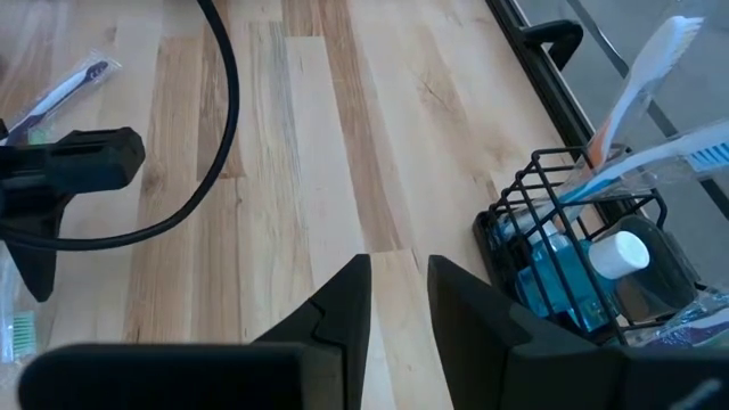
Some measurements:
The toothbrush at (57, 97): how far in front of the fingers, along the direction the hand points?
[a] 5.1 inches
[b] 2.7 inches
[c] 18.3 inches
[d] 9.7 inches
[d] 9.7 inches
how much left or right till im lined up with the toothbrush at (57, 97)
[a] 11.3 inches to the right
[b] 11.3 inches to the left
[b] 11.3 inches to the left
In the image seen by the wrist camera, must the arm shift upward or downward to aim at the toothbrush at (57, 97)?
[a] down
[b] up
[b] up
